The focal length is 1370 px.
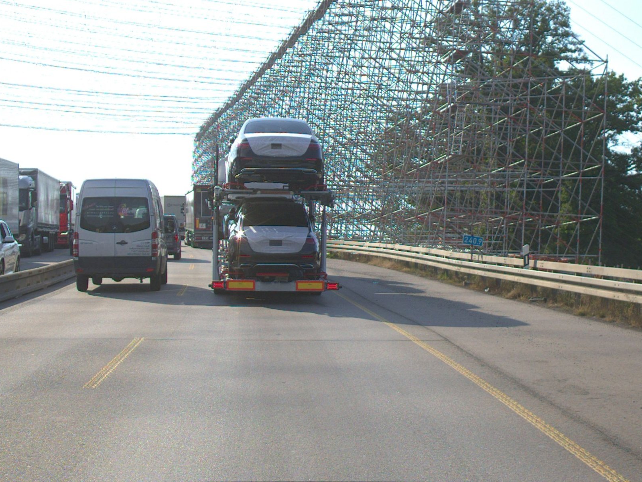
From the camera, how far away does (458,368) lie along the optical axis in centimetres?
1493

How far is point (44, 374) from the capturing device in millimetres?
13974

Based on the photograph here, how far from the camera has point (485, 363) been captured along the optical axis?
15.4 m

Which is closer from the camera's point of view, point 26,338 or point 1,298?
point 26,338

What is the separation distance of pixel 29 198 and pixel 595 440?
48.1 meters

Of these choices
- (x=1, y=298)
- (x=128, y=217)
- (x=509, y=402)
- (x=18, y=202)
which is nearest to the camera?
(x=509, y=402)

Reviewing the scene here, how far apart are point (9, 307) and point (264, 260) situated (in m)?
4.94

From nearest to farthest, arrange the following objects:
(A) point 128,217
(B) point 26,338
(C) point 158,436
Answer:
(C) point 158,436 < (B) point 26,338 < (A) point 128,217

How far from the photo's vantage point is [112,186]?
30.9 m

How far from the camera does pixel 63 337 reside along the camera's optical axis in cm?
1862

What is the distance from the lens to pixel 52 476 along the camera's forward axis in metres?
8.33

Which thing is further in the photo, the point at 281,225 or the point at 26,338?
the point at 281,225

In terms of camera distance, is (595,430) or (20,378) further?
(20,378)

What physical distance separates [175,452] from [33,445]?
0.98 m

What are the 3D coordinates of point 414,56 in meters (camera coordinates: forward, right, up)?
(65.41, 4.44, 8.71)

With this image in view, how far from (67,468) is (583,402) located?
5108 mm

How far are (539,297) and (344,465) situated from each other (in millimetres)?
22019

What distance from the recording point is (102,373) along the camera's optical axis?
14.1 meters

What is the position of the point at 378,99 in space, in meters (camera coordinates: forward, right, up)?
(70.70, 2.97, 7.20)

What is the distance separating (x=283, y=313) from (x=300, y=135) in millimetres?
4222

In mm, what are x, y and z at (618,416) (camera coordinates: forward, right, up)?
(11130, 2395, -1405)

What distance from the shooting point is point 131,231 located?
30748 millimetres

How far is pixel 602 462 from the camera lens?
8993mm
